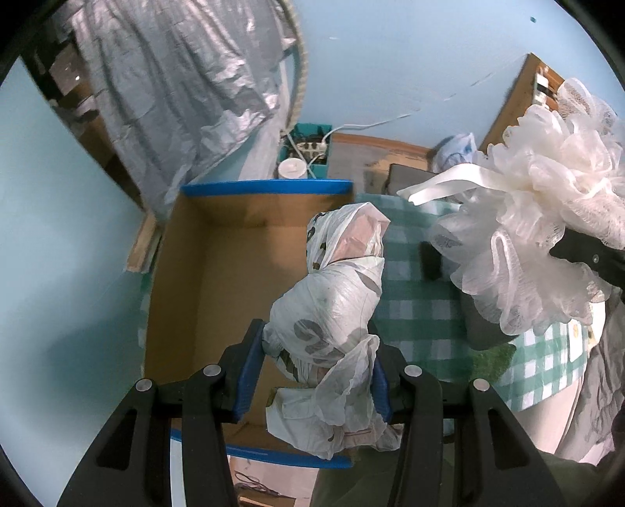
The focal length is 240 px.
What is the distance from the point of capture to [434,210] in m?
0.364

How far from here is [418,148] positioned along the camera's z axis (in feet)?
4.102

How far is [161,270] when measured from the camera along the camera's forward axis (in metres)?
0.239

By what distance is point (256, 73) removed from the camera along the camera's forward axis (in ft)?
1.514

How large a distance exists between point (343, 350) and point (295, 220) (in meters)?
0.274

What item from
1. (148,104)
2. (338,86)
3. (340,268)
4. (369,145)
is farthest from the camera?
(369,145)

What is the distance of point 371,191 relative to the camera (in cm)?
120.8

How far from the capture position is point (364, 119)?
3.742ft

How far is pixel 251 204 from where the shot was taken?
30.3cm

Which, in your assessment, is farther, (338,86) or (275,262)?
(338,86)

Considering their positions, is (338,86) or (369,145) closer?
(338,86)

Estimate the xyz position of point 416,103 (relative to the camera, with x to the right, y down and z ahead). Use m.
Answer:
(0.552, -0.831, 0.956)

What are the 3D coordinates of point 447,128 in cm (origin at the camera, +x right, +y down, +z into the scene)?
(77.8, -76.9, 104.5)

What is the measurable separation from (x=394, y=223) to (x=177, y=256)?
31.9 centimetres

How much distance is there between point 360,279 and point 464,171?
10.1 cm

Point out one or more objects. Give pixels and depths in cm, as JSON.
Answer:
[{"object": "knotted white plastic bag", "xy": [332, 312], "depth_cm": 8.5}, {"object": "open cardboard box", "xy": [219, 281], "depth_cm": 33.5}, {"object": "green checked cloth", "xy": [414, 289], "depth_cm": 32.2}]

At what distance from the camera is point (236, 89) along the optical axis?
374mm

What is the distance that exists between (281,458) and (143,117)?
465 mm
